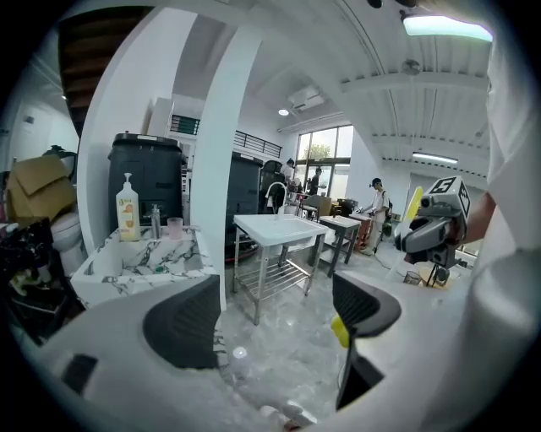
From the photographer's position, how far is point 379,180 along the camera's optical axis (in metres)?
2.270

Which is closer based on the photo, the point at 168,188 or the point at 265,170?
the point at 168,188

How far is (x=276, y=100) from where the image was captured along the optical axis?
4.333m

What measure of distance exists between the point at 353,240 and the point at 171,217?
240.4 cm

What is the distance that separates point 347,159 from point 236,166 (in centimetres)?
509.1

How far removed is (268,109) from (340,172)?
4.433m

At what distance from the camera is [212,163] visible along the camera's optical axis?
659 mm

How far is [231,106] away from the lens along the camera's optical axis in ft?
2.016

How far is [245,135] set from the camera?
16.127 ft

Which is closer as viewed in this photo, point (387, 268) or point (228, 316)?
point (228, 316)

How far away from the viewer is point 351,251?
192.5 cm

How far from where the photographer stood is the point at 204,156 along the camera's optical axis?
62.0 centimetres

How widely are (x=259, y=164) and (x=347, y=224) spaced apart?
1.327 m

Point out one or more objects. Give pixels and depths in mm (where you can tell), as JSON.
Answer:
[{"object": "soap bottle", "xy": [127, 207]}, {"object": "pink cup", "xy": [175, 228], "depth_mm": 536}]

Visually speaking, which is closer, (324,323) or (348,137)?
(324,323)

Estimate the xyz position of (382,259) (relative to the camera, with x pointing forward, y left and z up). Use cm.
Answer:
(217.4, -236.3, -97.9)

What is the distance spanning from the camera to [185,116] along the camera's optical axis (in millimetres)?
3282

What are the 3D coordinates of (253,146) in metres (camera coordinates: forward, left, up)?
(5.311, 0.894, 3.072)
